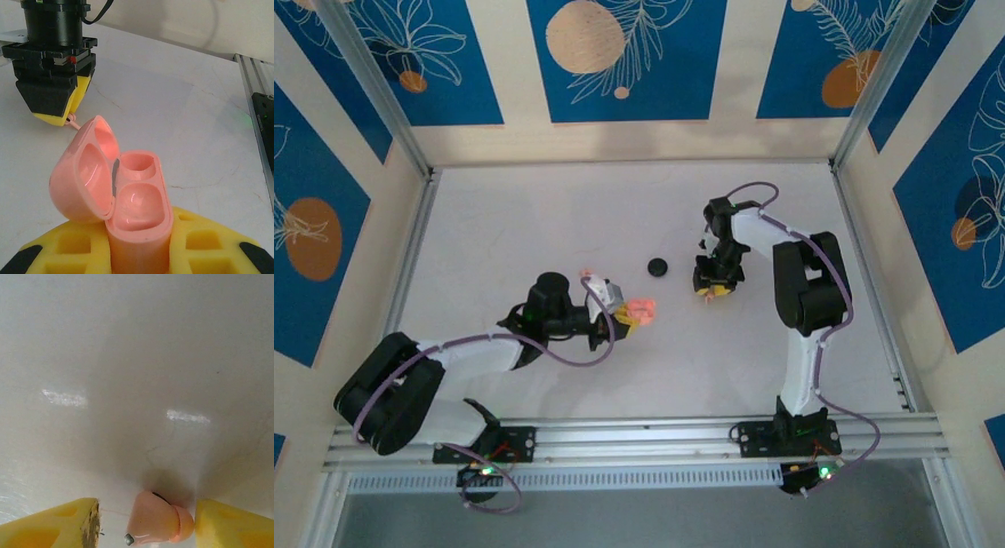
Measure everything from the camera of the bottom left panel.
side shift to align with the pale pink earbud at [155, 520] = Right by 0.3 cm.
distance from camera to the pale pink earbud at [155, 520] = 9.0 cm.
